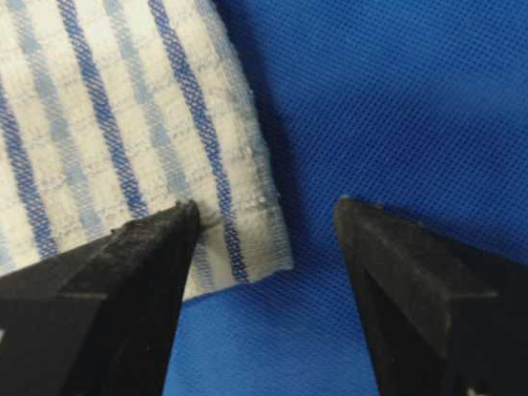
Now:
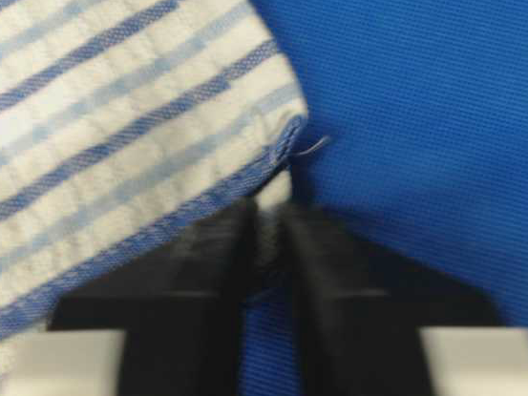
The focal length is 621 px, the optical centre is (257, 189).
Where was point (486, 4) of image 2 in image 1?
out of view
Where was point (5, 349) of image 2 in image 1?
out of view
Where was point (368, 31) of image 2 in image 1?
out of view
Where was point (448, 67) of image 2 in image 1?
out of view
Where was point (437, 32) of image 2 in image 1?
out of view
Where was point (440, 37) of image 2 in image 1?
out of view
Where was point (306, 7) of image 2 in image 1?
out of view
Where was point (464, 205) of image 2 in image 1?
out of view
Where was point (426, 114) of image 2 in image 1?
out of view
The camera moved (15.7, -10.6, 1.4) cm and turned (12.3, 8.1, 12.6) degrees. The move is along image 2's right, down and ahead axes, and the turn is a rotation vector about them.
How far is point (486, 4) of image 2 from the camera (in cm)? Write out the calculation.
Same point in image 1: out of view, so can't triangulate
Depth ~ 17.8 cm
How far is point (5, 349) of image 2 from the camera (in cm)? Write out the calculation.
Same point in image 1: out of view, so can't triangulate
Depth ~ 17.4 cm
